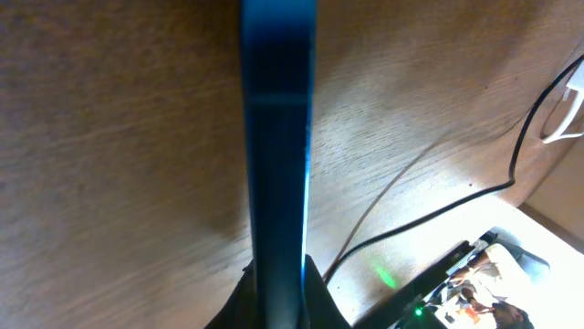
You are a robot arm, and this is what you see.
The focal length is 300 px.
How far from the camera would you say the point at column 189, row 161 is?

approx. 10.9 cm

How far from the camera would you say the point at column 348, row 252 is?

approx. 24.9 cm

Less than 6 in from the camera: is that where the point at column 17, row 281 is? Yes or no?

yes

